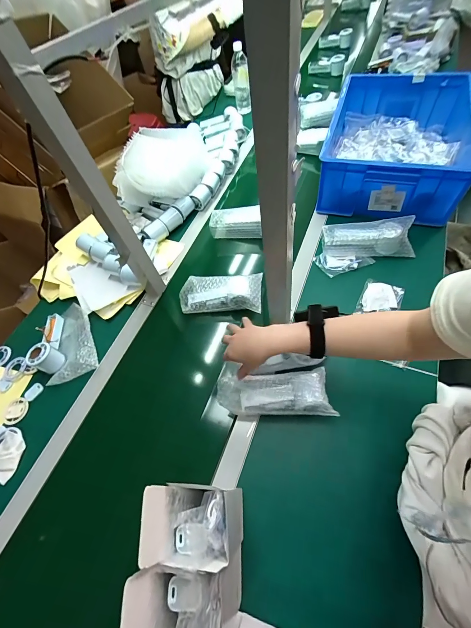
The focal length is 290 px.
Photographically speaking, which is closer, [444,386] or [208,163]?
[444,386]

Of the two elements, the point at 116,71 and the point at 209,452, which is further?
the point at 116,71

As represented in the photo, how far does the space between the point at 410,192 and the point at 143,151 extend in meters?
0.73

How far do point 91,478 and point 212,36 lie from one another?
1468 millimetres

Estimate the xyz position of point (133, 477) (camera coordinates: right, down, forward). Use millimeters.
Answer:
(-247, 395, 692)

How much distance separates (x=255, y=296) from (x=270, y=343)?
243mm

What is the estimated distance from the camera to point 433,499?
36.4 cm

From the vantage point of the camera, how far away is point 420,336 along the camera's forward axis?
37.0 cm

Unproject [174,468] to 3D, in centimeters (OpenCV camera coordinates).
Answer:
(-15.7, 39.4, 72.9)

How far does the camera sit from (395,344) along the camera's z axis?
0.39m

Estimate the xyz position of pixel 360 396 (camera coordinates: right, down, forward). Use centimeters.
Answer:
(23.6, 15.7, 54.0)

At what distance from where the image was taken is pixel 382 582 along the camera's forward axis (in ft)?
1.39

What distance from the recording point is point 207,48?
113.6 centimetres

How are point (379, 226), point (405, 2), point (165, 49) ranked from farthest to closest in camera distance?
point (405, 2)
point (165, 49)
point (379, 226)

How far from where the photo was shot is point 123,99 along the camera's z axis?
117.7 cm

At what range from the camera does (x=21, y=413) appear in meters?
0.63

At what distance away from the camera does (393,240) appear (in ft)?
2.17

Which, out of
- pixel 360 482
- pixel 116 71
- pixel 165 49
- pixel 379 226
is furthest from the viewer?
pixel 116 71

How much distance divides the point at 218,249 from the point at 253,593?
749 mm

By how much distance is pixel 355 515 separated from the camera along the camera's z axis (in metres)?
0.48

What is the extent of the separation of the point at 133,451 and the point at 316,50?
67.21 inches

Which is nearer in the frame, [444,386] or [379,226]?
[444,386]

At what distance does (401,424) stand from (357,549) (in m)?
0.21
